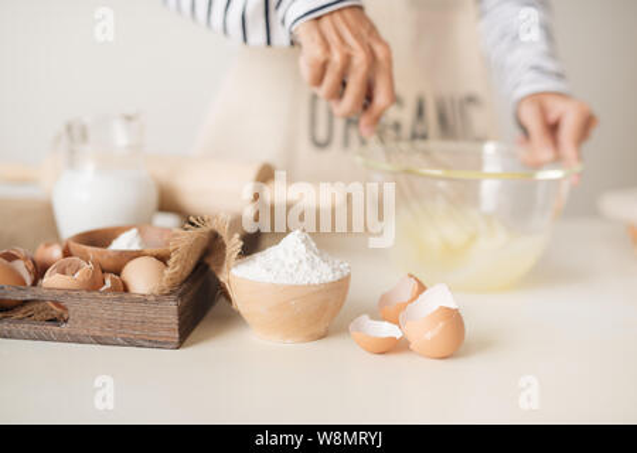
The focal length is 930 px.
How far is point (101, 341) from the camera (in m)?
0.727
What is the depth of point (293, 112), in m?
1.218
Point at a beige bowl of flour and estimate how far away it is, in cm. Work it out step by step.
Location: (290, 290)
Edge pixels: (232, 297), (348, 281)
Apparent size = √((348 − 232)² + (297 − 281)²) = 117 px
Real size ≈ 9.1 cm
Distance from the camera = focal length × real size / apparent size = 930 × 9.1 / 117 = 72.3 cm
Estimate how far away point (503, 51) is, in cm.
113.5
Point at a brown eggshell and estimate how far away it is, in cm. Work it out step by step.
Location: (74, 275)
Edge pixels: (44, 275), (102, 275)
Apparent size = 102 − 44 = 58 px
Real size ≈ 4.6 cm
Distance from the camera = focal length × real size / apparent size = 930 × 4.6 / 58 = 73.8 cm
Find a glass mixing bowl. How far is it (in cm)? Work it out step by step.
Location: (467, 208)
Edge pixels: (357, 157), (549, 231)
Apparent size = √((549 − 357)² + (231 − 157)²) = 206 px
Real size ≈ 19.4 cm
Distance from the camera = focal length × real size / apparent size = 930 × 19.4 / 206 = 87.6 cm
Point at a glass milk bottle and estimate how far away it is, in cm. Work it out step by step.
Location: (102, 176)
Edge pixels: (94, 228), (115, 115)
Apparent size = √((115 − 94)² + (228 − 115)²) = 115 px
Real size ≈ 11.3 cm
Distance from the camera = focal length × real size / apparent size = 930 × 11.3 / 115 = 91.4 cm
